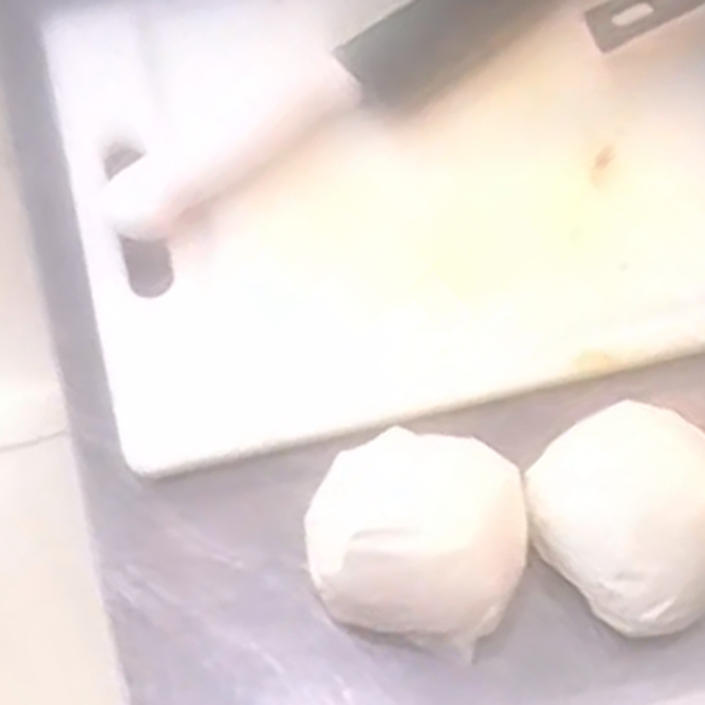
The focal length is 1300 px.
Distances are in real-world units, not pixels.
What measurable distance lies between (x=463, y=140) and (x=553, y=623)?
22.3 centimetres

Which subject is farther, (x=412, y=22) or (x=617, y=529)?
(x=412, y=22)

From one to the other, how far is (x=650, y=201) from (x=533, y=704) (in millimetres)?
230

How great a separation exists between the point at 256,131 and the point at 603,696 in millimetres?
289

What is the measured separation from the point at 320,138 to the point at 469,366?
12.9 centimetres

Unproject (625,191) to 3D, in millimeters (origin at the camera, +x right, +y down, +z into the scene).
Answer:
(123, -72, 588)

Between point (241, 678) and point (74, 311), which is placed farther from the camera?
point (74, 311)

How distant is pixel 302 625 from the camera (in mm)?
521

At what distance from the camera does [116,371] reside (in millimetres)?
551

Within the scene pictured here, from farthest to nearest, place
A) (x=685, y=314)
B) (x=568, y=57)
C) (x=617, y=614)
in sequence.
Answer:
(x=568, y=57) → (x=685, y=314) → (x=617, y=614)

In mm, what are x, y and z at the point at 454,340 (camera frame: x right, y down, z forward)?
(44, -5, 558)

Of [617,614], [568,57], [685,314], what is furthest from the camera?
[568,57]

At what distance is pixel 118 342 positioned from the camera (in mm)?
557

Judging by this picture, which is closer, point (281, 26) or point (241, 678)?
point (241, 678)

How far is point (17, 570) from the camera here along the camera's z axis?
53.18 inches

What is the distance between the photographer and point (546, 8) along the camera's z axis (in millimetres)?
629

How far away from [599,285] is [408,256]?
0.084 metres

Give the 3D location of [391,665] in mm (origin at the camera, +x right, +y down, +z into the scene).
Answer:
(16, 125, 513)

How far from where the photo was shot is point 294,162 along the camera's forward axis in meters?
0.591

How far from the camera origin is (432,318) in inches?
22.14

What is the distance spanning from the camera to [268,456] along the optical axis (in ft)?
1.807

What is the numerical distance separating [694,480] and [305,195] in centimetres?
21.2

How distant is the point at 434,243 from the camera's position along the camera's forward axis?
0.577 meters
